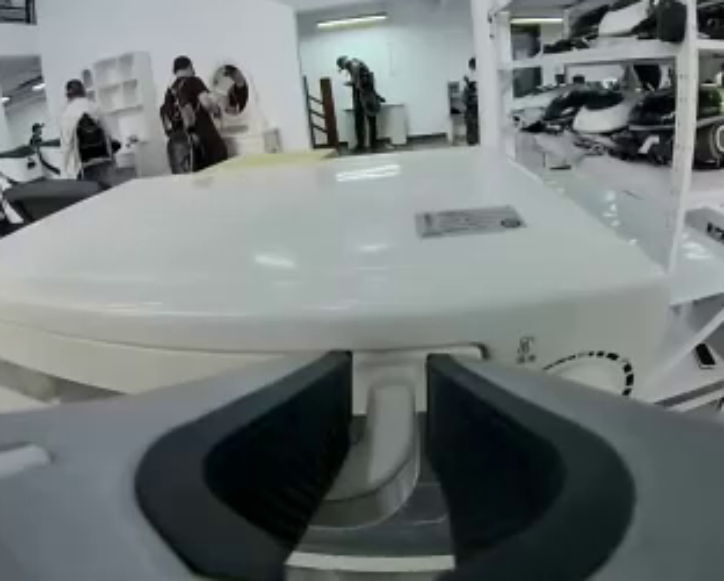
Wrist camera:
the spot at (560, 300) observed depth - 10.5 cm
the spot at (634, 108) distance from lens - 95.0 cm
the spot at (634, 108) distance from the spot at (560, 300) - 140.8 cm
nearer the camera, the spot at (683, 96) or the spot at (393, 33) - the spot at (683, 96)
distance from the spot at (555, 310) to the spot at (683, 96) - 95.1 cm
Euclidean the spot at (393, 33)–the spot at (565, 307) - 575.3 cm
